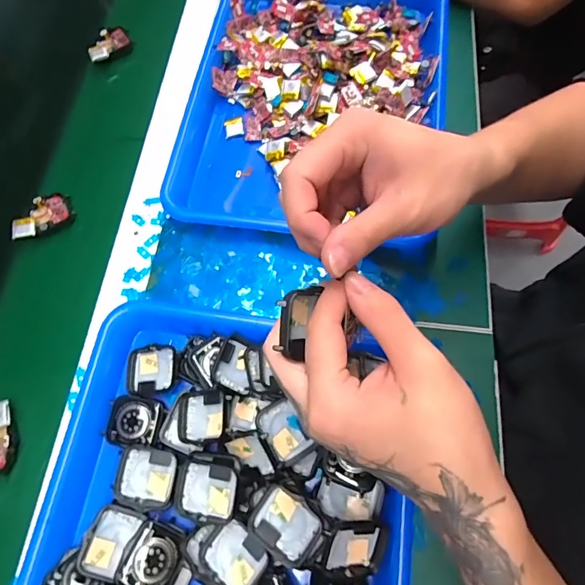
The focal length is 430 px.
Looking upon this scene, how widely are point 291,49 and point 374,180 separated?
27.9cm

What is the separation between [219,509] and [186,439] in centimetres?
5.5

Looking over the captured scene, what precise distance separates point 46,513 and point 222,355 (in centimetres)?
15.7

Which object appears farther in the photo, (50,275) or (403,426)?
(50,275)

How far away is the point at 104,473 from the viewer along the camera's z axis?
0.325 m

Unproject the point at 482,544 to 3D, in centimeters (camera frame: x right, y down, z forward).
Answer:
(8.5, 11.3, 19.8)

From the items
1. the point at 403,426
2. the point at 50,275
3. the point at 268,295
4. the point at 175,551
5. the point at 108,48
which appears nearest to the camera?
the point at 403,426

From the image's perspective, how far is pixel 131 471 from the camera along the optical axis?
1.033 ft

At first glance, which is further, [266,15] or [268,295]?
[266,15]

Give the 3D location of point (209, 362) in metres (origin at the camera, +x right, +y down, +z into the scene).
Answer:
(-0.065, 0.053, 0.333)

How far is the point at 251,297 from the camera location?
370mm

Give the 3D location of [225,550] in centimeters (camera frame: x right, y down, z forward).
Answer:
(-4.6, 17.4, 29.4)

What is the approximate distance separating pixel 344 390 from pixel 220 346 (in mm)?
165

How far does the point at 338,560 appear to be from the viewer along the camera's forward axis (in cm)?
28.5

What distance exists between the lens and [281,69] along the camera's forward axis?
1.402 ft

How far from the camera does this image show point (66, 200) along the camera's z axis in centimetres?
41.2

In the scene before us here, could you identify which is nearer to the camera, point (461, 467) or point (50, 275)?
point (461, 467)

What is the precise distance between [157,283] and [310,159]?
22.6 centimetres

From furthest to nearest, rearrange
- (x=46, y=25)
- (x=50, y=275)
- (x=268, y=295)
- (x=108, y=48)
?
1. (x=46, y=25)
2. (x=108, y=48)
3. (x=50, y=275)
4. (x=268, y=295)

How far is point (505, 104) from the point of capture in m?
0.701

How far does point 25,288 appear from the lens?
15.67 inches

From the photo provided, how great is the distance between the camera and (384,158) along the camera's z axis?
0.215 metres

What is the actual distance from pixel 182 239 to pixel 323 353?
0.787 feet
